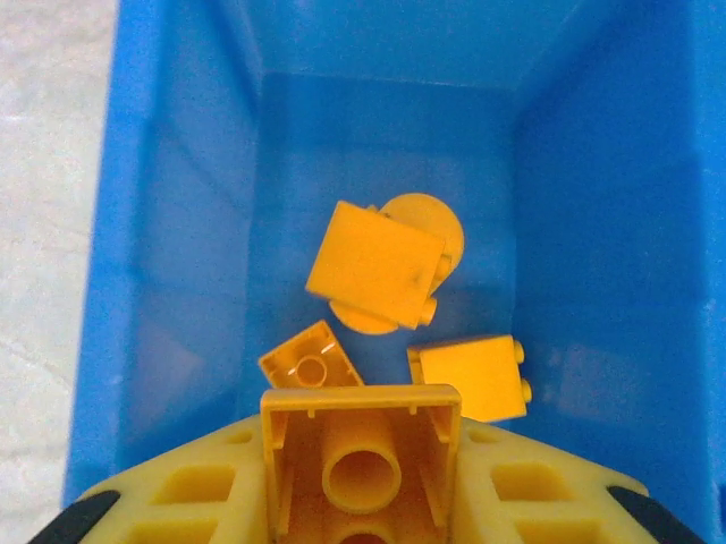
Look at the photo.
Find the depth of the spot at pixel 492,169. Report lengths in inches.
It's roughly 8.4 inches from the lens.
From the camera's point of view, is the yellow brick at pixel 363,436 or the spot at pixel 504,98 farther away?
The spot at pixel 504,98 is the more distant one.
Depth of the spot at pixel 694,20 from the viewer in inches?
4.5 inches or so.
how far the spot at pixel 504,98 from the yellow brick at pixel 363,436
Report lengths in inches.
I'd say 7.4 inches.
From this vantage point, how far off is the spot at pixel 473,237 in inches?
It's about 8.3 inches away.
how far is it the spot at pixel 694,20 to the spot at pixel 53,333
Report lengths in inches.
Straight line: 10.2 inches.
